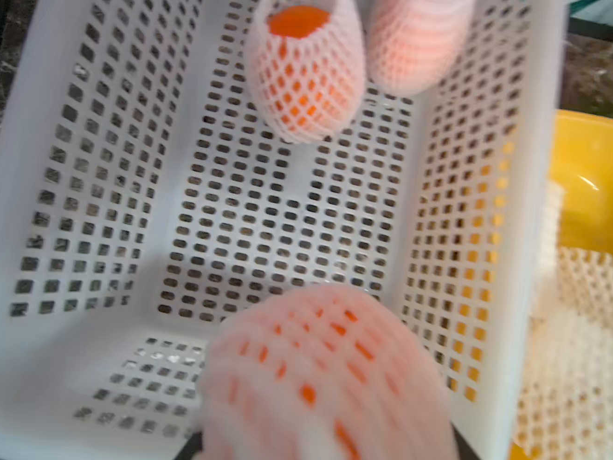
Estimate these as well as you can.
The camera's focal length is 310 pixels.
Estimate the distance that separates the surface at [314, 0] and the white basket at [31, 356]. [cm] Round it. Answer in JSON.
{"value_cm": 24}

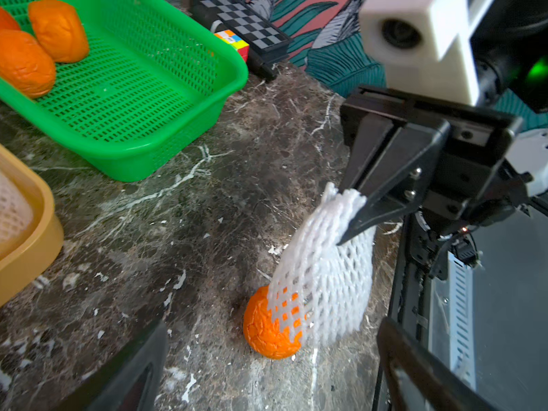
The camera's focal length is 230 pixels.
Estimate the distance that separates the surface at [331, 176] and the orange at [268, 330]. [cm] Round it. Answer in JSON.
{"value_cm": 29}

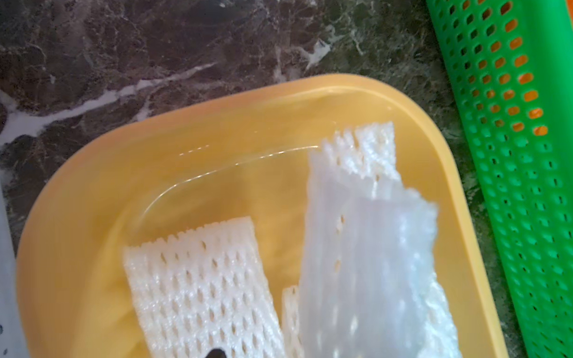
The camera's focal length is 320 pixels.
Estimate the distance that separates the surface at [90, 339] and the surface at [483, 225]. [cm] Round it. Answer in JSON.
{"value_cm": 22}

